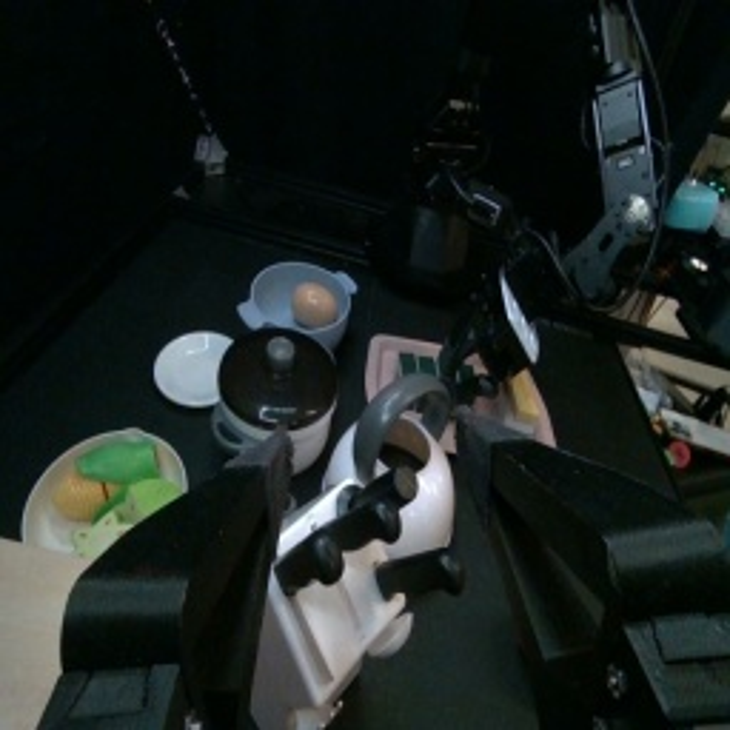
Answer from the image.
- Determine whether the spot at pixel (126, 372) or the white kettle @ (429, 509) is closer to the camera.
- Should be the white kettle @ (429, 509).
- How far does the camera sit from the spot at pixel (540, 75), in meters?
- It's roughly 0.650 meters from the lens.
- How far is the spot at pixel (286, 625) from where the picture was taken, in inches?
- That's 7.8 inches.
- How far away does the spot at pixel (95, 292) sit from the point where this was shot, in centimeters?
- Looks like 50.5 centimeters.
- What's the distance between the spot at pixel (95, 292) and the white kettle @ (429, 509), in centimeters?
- That's roughly 42.0 centimeters.
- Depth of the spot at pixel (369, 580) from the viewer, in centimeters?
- 22.9 centimeters.
